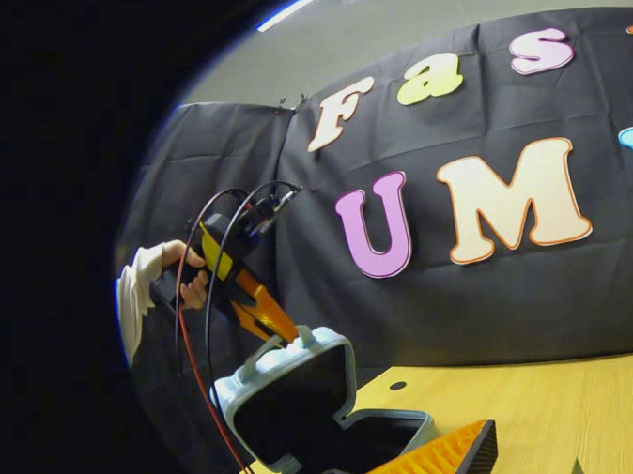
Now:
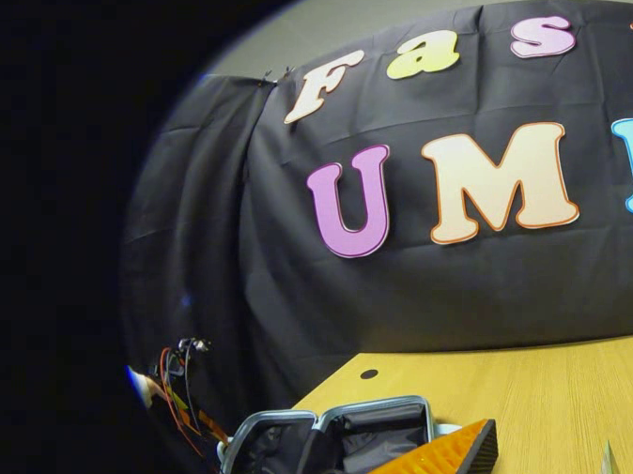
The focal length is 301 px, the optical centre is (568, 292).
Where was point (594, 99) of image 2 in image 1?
[598, 110]
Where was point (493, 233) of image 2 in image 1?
[509, 251]
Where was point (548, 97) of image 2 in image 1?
[552, 112]
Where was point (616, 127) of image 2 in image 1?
[623, 136]
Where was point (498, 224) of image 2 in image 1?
[513, 243]
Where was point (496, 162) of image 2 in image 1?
[507, 182]
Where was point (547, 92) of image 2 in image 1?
[551, 107]
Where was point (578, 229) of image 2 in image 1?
[592, 243]
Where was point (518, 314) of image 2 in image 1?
[539, 329]
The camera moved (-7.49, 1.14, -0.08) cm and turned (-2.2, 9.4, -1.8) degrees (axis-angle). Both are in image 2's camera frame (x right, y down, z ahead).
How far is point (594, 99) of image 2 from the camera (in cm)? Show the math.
Same point in image 1: (598, 110)
Lens distortion: too large to triangulate
Depth ≈ 61.9 cm
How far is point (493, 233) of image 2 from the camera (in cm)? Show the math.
Same point in image 1: (509, 251)
Lens distortion: too large to triangulate
Depth ≈ 66.7 cm
